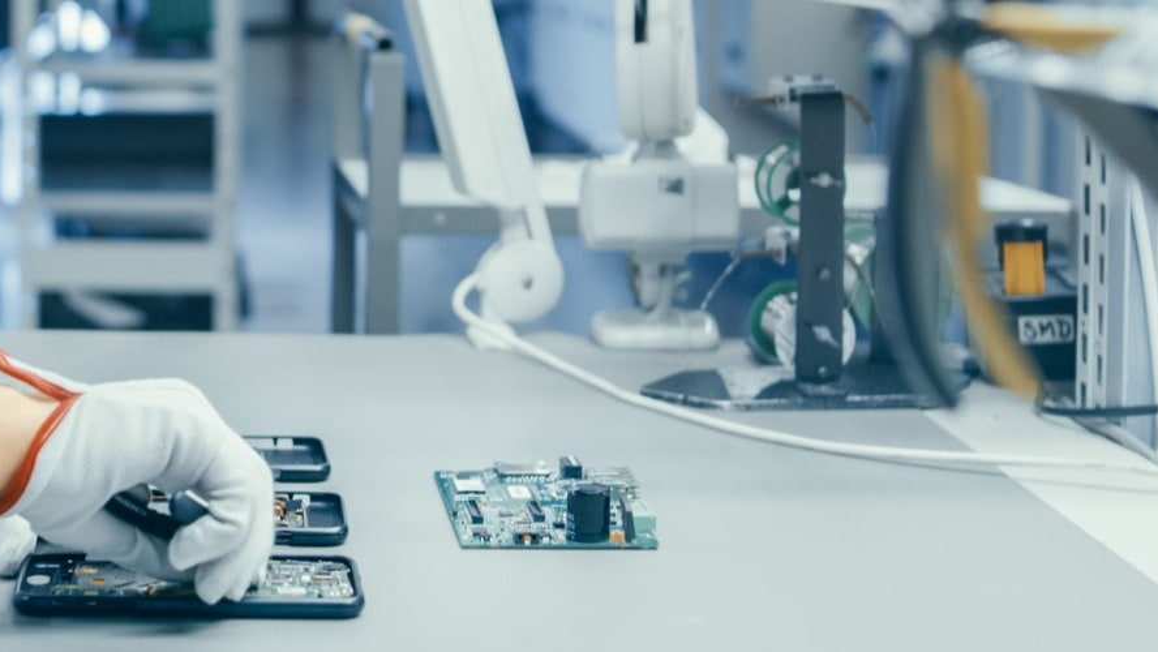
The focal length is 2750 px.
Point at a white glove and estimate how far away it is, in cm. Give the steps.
Pixel: (159, 459)
Opposite edges: (47, 441), (271, 532)
Apparent size = √((271 − 47)² + (532 − 441)²) = 242 px
True size ≈ 10.4 cm
Depth = focal length × true size ÷ apparent size = 2750 × 10.4 ÷ 242 = 118.2 cm
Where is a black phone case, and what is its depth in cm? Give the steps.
Pixel: (180, 603)
Opposite edges: (11, 597), (363, 603)
Apparent size = √((363 − 11)² + (603 − 597)²) = 352 px
True size ≈ 15.3 cm
Depth = focal length × true size ÷ apparent size = 2750 × 15.3 ÷ 352 = 119.5 cm
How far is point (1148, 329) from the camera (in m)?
1.505
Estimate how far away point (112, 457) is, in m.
1.160
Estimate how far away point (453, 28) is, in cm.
174.2
